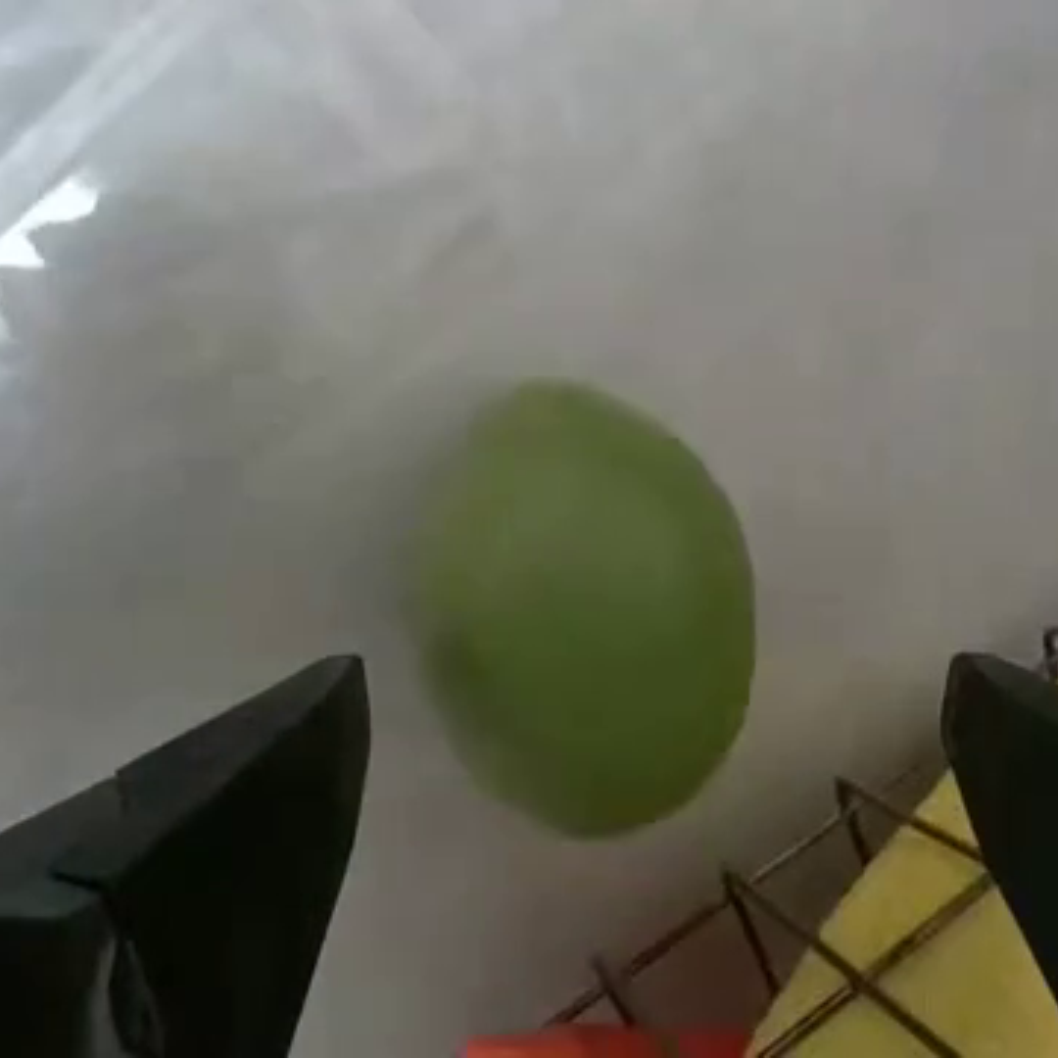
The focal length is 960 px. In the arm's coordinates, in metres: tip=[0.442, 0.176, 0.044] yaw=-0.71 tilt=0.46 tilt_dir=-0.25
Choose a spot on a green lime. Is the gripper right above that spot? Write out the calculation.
Green lime: at (586, 603)
Spot straight below the gripper: (584, 659)
Offset right in the picture ~ 0.000 m
Offset up in the picture ~ 0.008 m
Picture right, in the arm's axes = (cos(yaw), sin(yaw)) = (cos(-0.71), sin(-0.71)) = (0.758, -0.652)
Picture up, in the arm's axes = (-sin(yaw), cos(yaw)) = (0.652, 0.758)
Move = offset right * picture right + offset up * picture up = 0.000 * (0.758, -0.652) + 0.008 * (0.652, 0.758) = (0.005, 0.006) m
New position = tip + move = (0.442, 0.176) + (0.005, 0.006) = (0.447, 0.182) m
Length of the move = sqrt(0.005**2 + 0.006**2) = 0.008 m
Lined up (within 0.02 m)? 0.008 < 0.02, so yes
